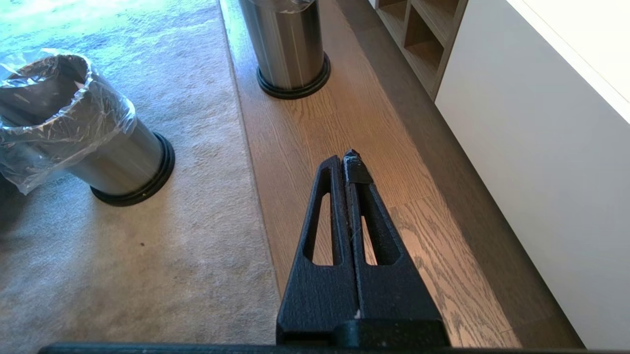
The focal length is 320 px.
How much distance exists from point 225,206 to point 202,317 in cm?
25.4

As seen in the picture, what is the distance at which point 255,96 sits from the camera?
3.093 feet

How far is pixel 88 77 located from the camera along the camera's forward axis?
60.9cm

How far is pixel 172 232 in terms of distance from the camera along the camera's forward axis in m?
0.761

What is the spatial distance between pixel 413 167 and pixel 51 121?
75.2cm

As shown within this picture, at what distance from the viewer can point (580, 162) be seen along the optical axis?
0.399 m

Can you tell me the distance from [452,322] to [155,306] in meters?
0.621

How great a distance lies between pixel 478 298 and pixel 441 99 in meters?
0.428

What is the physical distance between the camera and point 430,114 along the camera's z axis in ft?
2.796

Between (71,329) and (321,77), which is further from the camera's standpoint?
(321,77)

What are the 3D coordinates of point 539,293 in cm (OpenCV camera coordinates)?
(45.8, 23.3, 62.7)

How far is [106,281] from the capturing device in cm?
71.6

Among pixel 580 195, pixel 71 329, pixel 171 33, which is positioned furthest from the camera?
pixel 171 33

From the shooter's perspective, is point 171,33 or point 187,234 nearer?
point 187,234

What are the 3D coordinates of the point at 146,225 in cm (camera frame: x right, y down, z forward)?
(-40.9, 11.8, 77.3)

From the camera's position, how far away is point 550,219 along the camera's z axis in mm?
481

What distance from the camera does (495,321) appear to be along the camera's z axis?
0.613m

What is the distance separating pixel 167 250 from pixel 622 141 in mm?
818

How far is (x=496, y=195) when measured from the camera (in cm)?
60.3

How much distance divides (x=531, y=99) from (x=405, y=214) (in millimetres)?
362

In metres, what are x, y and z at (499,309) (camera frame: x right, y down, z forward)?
(0.372, 0.263, 0.622)

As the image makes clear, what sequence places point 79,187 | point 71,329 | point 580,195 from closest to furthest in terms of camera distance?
1. point 580,195
2. point 71,329
3. point 79,187
